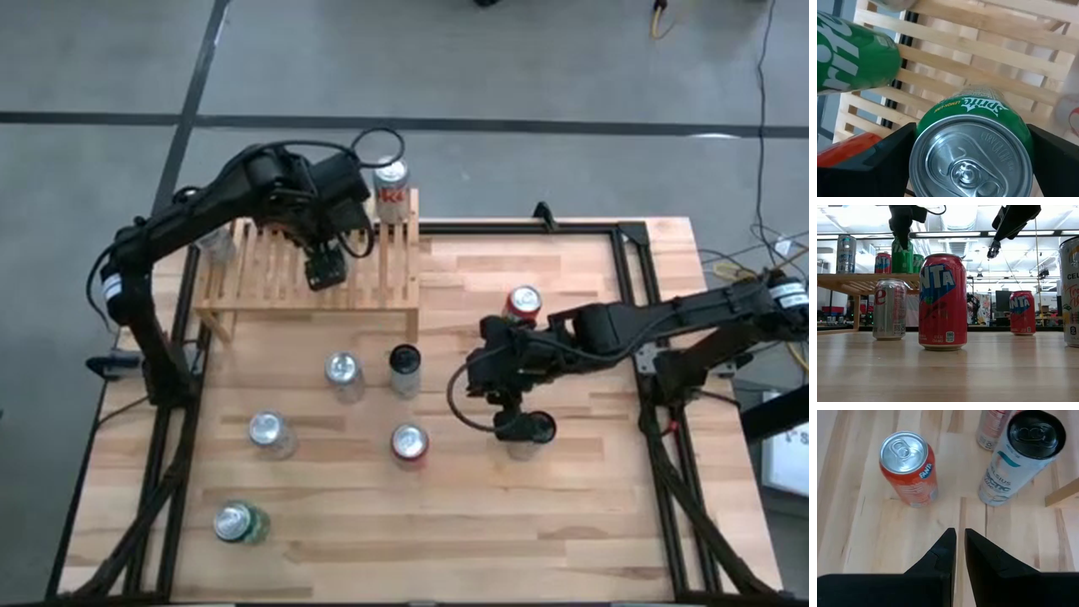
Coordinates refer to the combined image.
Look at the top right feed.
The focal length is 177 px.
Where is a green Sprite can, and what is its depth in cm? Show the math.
Pixel: (972, 159)
Edge pixels: (915, 141), (1032, 141)
Size in pixels = 1032 - 915 = 117 px
Physical size ≈ 5.5 cm
Depth = focal length × physical size / size in pixels = 177 × 5.5 / 117 = 8.3 cm
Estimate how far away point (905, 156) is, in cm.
8.3
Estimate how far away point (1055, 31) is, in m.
0.170
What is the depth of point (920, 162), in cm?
8.2
